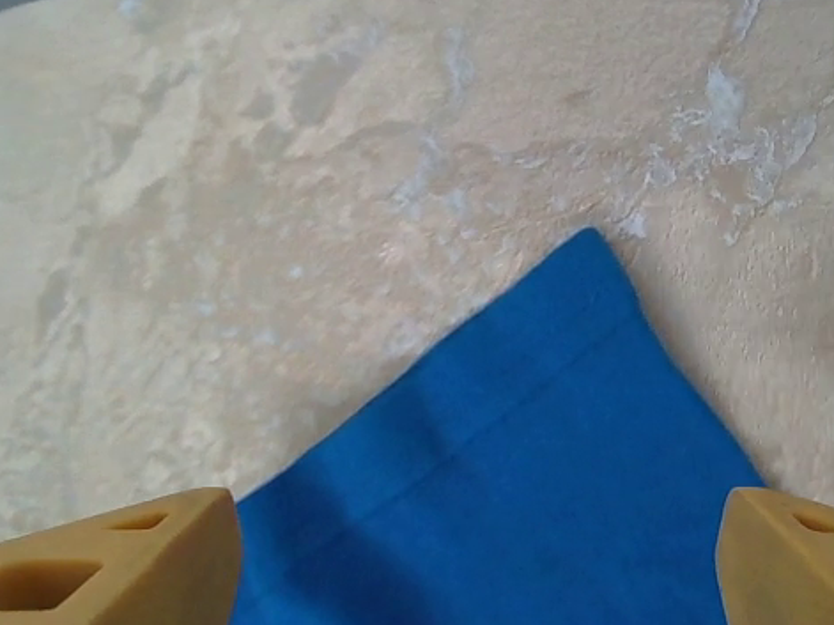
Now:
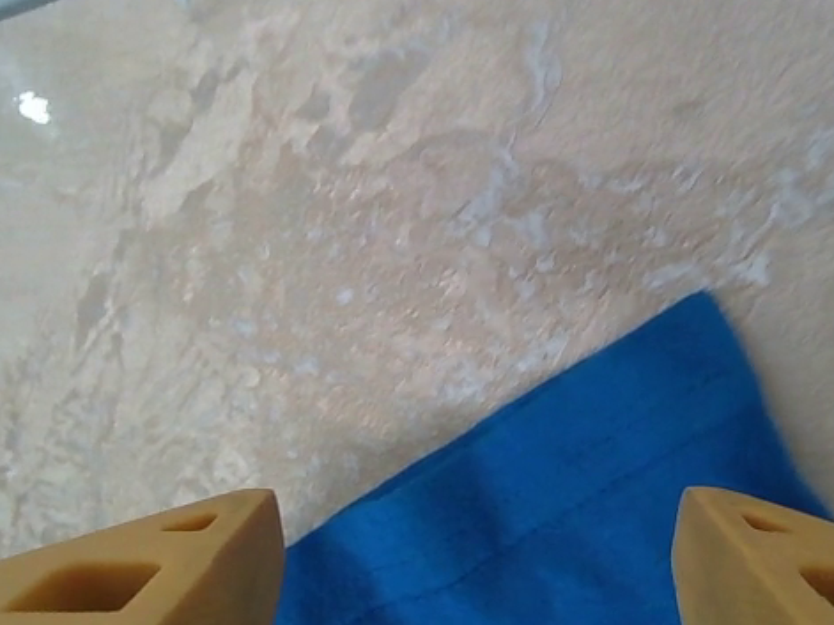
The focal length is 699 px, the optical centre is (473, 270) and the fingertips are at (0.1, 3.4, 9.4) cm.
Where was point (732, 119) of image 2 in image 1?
[612, 105]
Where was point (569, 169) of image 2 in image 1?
[484, 151]
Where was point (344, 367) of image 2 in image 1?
[298, 334]
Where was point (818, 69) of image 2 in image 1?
[675, 63]
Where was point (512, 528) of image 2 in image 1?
[452, 441]
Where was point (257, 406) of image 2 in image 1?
[219, 377]
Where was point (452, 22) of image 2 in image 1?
[379, 29]
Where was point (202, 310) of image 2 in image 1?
[162, 295]
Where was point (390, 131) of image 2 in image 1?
[329, 125]
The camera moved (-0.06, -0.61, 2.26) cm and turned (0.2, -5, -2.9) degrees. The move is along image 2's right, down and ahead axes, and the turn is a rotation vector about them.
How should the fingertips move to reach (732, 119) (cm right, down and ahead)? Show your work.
Same point in image 1: (612, 105)
Lens distortion: small
Without the rotation = (612, 105) rotated by (-0.2, 5, 2.9) degrees = (685, 113)
Shift in x = 685 - 732 = -47 px
Pixels from centre = 685 - 473 = 212 px
Depth = (focal length * move right - pixels from centre * move ahead) / shift = (699 * (-0.06) - 212 * 2.26) / (-47) = (-41.94 - 479.12) / (-47) = -521.06 / (-47) = 11.1 cm
Right of the camera = (x - centre x) * depth / focal length = (732 - 473) * 11.1 / 699 = 4.1 cm
Down from the camera = (y - centre y) * depth / focal length = (119 - 270) * 11.1 / 699 = -2.4 cm
Offset = (right, down, depth) - fingertips = (4.1, -2.4, 11.1) - (0.1, 3.4, 9.4) = (4.0, -5.8, 1.7) cm
If I closed now, would that point be between the fingertips? no
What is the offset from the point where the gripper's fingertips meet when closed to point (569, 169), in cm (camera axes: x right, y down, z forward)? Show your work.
Same point in image 1: (484, 151)
Lens distortion: small
Without the rotation = (484, 151) rotated by (-0.2, 5, 2.9) degrees = (551, 155)
Shift in x = 551 - 569 = -18 px
Pixels from centre = 551 - 473 = 78 px
Depth = (focal length * move right - pixels from centre * move ahead) / shift = (699 * (-0.06) - 78 * 2.26) / (-18) = (-41.94 - 176.28) / (-18) = -218.22 / (-18) = 12.1 cm
Right of the camera = (x - centre x) * depth / focal length = (569 - 473) * 12.1 / 699 = 1.7 cm
Down from the camera = (y - centre y) * depth / focal length = (169 - 270) * 12.1 / 699 = -1.7 cm
Offset = (right, down, depth) - fingertips = (1.7, -1.7, 12.1) - (0.1, 3.4, 9.4) = (1.6, -5.1, 2.7) cm
If I closed now, would that point be between the fingertips? no
